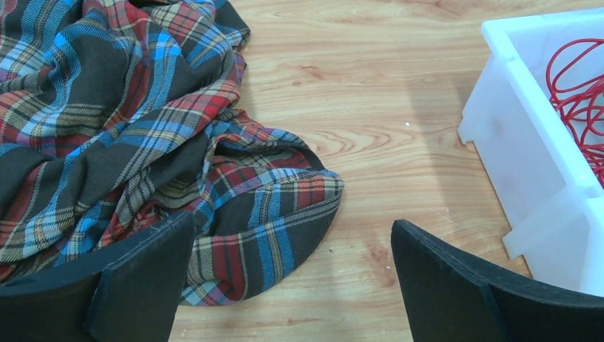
<question>What's the z-distance of the plaid shirt seen at (x=111, y=123) from the camera, in m? A rough figure will do.</question>
<answer>0.22 metres</answer>
<question>What's the camera depth reading for the spot at (x=44, y=145), in m? A rough figure will do.</question>
<answer>0.21 metres</answer>
<question>Tell me whether the spot at (x=393, y=130) is closer to the camera than the spot at (x=22, y=178). True or false?</question>
<answer>false</answer>
<question>So which is further, the spot at (x=213, y=99) or the spot at (x=334, y=112)?</question>
<answer>the spot at (x=334, y=112)</answer>
<question>If you stretched a string from the plaid shirt seen at (x=111, y=123) straight to the spot at (x=79, y=124), how long would it be, in m? A rough figure will do.</question>
<answer>0.02 metres</answer>
<question>How distant is the spot at (x=22, y=178) from the spot at (x=334, y=112), in m? A rough figure will do.</question>
<answer>0.22 metres</answer>
<question>What's the z-distance of the spot at (x=248, y=333) from the camera, in m? A rough figure will do.</question>
<answer>0.20 metres</answer>
<question>Distance from the spot at (x=393, y=130) to the spot at (x=44, y=145), in m? A rough figure will do.</question>
<answer>0.24 metres</answer>
